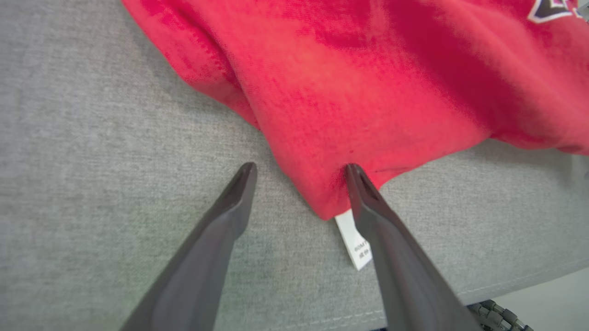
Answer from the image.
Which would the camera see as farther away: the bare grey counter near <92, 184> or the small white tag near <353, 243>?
the small white tag

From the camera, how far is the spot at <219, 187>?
9.7 cm

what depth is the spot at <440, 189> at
13.9 cm

